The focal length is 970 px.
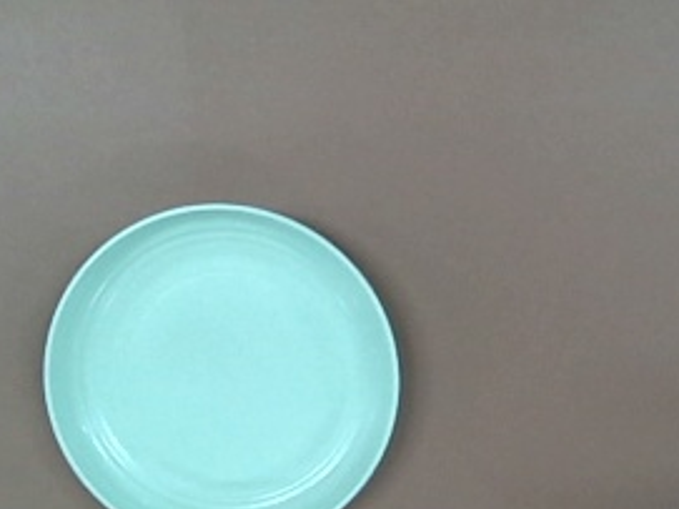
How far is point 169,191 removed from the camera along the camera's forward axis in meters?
0.561

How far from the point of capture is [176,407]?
1.861 ft

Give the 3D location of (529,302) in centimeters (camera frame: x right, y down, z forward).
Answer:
(11.0, 2.8, 55.4)

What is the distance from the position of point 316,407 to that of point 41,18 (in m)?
0.268

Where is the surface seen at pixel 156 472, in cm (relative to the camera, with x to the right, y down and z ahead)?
(-10.7, 12.9, 56.9)

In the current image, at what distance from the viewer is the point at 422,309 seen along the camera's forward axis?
55.8 centimetres

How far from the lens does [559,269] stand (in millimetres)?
552

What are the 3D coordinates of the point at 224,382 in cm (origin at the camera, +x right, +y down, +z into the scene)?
(-6.7, 7.5, 56.5)

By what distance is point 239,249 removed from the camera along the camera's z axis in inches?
21.85

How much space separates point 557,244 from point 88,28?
0.951 feet

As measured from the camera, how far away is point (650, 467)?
0.558m

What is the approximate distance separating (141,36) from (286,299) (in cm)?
16.8

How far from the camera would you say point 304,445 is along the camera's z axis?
56.4cm

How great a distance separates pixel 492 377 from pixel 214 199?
0.623 feet

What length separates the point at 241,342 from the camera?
56.2 cm

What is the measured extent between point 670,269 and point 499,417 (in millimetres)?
130

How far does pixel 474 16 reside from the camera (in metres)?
0.543

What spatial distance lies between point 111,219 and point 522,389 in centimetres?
25.7
